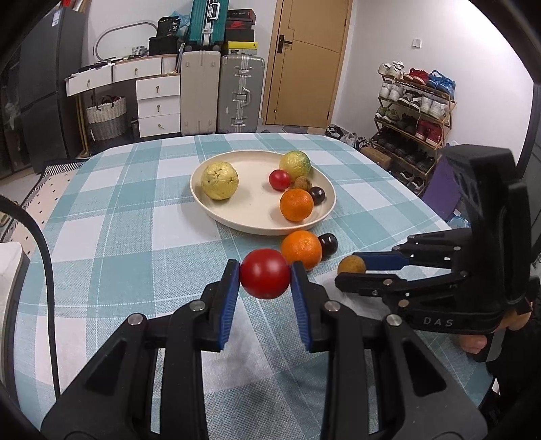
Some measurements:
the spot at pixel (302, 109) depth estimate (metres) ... 2.45
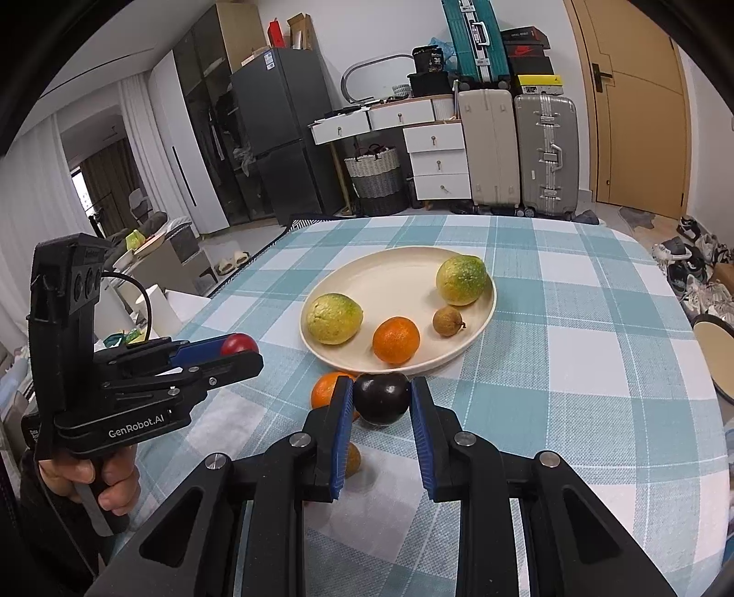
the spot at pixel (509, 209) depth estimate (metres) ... 1.54
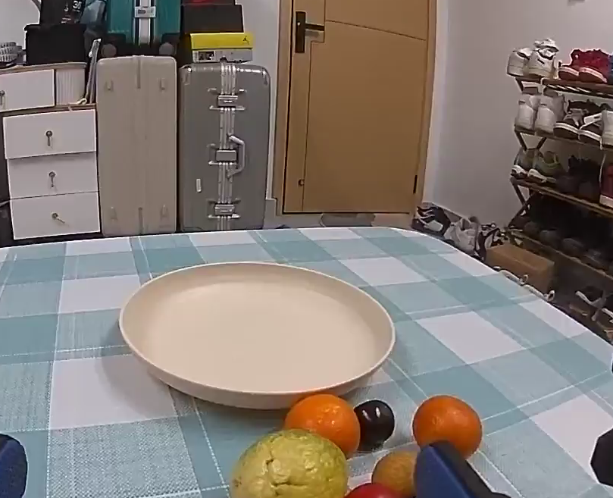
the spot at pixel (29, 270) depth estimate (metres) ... 0.50
